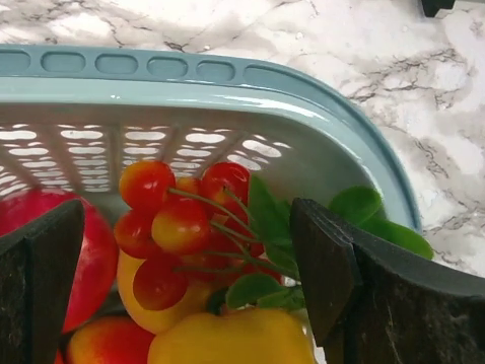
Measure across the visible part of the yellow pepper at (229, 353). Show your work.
Real size ≈ 6.7 cm
Endpoints: (149, 353), (313, 353)
Size in pixels = 313 − 149 = 164 px
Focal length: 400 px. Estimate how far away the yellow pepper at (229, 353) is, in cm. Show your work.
Distance = focal length × real size ÷ size in pixels = 400 × 6.7 ÷ 164 = 16.3 cm
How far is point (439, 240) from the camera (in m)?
0.327
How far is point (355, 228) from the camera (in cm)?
11.0
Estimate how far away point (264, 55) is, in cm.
31.7
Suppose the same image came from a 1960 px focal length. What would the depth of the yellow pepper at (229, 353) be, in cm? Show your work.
Distance = focal length × real size ÷ size in pixels = 1960 × 6.7 ÷ 164 = 80.1 cm
